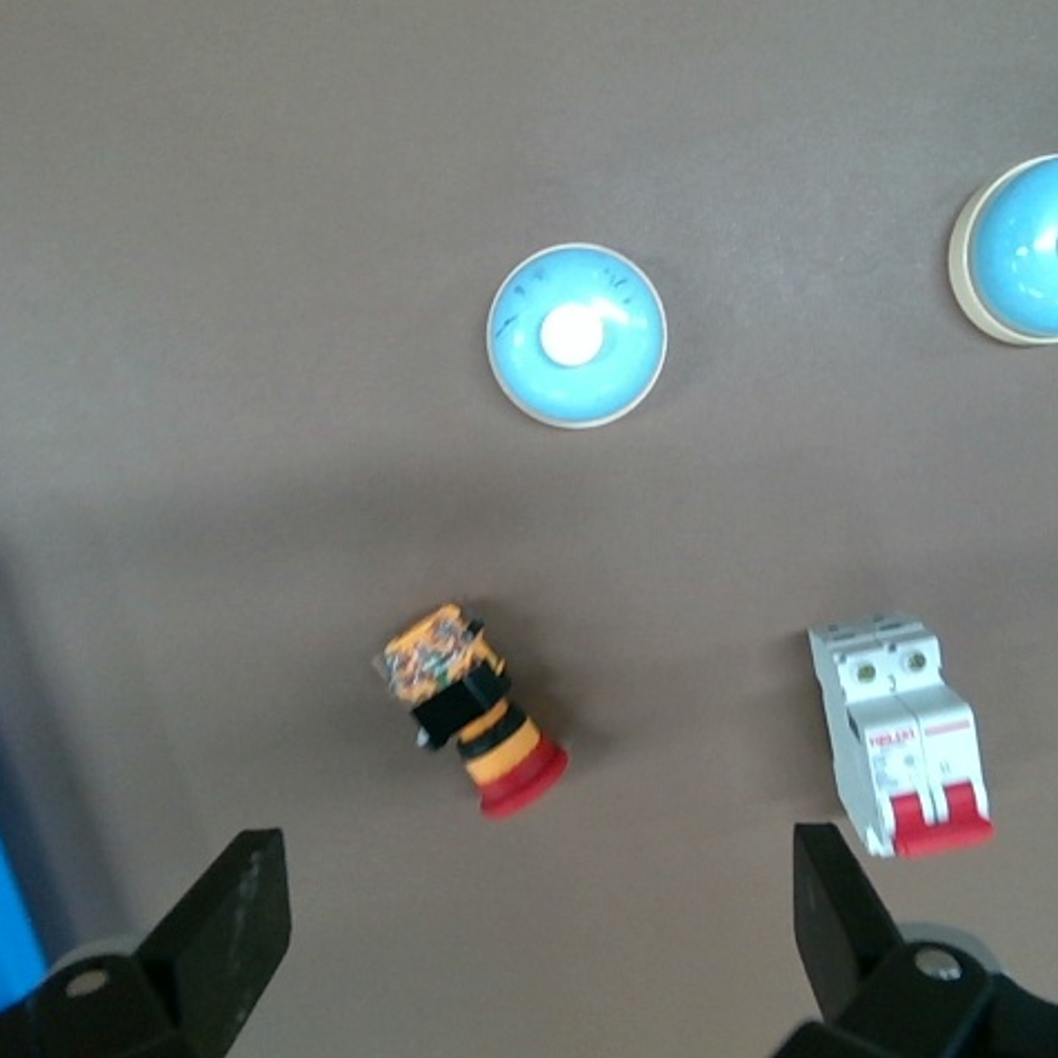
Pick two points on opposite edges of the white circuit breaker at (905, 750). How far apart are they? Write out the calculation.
Physical size ≈ 8.1 cm
Edges: (880, 618), (925, 852)
Size in the image = √((925 − 880)² + (852 − 618)²) = 238 px
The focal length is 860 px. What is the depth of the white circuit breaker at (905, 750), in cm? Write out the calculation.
Distance = focal length × physical size ÷ size in the image = 860 × 8.1 ÷ 238 = 29.3 cm
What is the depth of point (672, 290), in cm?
31.3
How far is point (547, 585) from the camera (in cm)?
33.3
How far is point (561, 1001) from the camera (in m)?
0.365
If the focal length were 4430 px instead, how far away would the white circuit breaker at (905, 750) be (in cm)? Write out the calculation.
Distance = focal length × physical size ÷ size in the image = 4430 × 8.1 ÷ 238 = 150.8 cm
